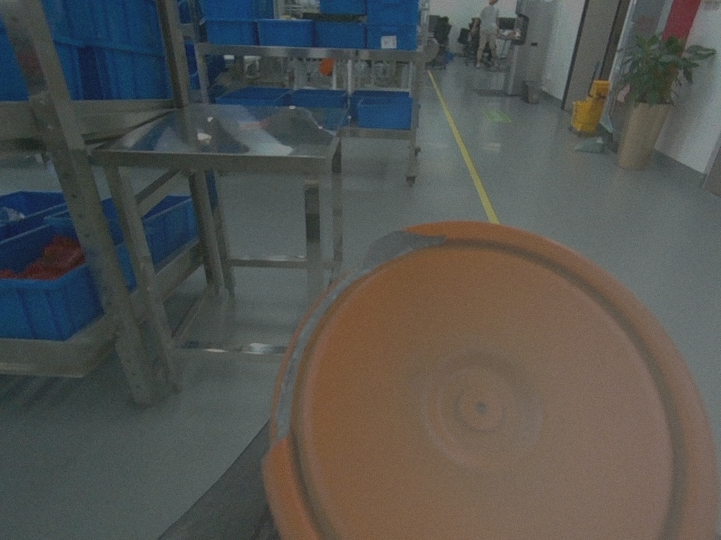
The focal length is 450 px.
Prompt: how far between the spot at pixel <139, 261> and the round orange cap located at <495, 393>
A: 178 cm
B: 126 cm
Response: B

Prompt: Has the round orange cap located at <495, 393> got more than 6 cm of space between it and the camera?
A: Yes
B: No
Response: A

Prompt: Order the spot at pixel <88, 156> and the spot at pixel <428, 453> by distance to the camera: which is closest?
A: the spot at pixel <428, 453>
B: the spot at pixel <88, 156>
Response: A

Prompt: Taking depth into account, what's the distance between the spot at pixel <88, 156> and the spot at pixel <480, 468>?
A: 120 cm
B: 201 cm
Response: A

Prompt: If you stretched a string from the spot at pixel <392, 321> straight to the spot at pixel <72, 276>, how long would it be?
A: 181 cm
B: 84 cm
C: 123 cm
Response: C

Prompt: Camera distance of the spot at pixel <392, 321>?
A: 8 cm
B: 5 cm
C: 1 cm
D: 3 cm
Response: A

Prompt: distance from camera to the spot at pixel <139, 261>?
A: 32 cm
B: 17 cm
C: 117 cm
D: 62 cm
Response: C

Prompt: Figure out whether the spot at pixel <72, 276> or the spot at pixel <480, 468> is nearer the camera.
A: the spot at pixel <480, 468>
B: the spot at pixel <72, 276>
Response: A

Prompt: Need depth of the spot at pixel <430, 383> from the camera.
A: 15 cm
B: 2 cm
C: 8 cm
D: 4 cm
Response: C

